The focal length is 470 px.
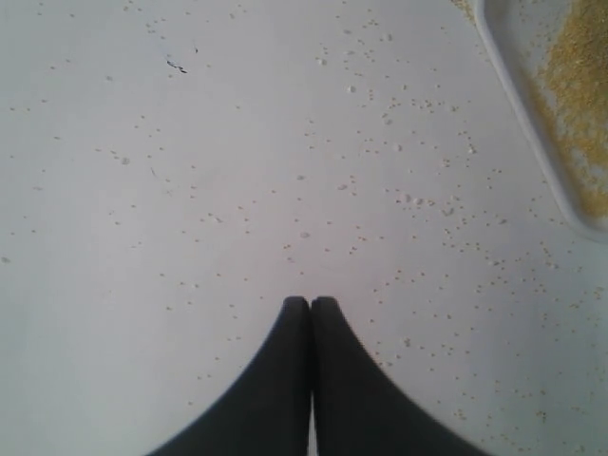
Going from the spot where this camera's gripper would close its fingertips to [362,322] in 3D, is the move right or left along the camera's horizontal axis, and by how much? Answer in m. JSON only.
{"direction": "right", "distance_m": 0.037}

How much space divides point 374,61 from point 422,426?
28.2 cm

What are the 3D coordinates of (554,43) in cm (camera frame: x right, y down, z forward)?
(17.1, -11.1, 32.1)

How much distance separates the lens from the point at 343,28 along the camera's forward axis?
1.034 feet

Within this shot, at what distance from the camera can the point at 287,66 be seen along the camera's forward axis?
31.0 cm

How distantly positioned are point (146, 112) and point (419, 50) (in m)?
0.185

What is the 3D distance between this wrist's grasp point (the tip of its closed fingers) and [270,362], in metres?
0.036

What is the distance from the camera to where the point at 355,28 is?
0.316m

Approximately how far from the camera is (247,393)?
74mm

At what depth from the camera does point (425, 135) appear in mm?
313

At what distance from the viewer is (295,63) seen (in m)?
0.311

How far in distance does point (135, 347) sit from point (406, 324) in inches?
6.69

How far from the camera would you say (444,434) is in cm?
6.3

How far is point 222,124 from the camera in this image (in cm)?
30.4

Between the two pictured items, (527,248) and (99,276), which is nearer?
(99,276)

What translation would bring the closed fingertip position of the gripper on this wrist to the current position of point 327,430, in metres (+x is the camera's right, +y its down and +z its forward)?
(0.002, 0.000, -0.053)

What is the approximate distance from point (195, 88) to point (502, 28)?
210 mm

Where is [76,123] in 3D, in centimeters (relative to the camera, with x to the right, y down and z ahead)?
(-14.2, -5.2, 29.7)

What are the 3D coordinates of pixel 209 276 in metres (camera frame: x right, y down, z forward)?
(-0.059, 0.044, 0.295)

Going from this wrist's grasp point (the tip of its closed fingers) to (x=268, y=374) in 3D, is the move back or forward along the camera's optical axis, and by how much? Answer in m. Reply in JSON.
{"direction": "back", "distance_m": 0.039}

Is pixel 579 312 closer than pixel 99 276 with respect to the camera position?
No

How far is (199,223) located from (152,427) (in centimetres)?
12.6

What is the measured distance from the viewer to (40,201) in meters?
0.291

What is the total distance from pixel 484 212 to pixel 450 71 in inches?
3.84
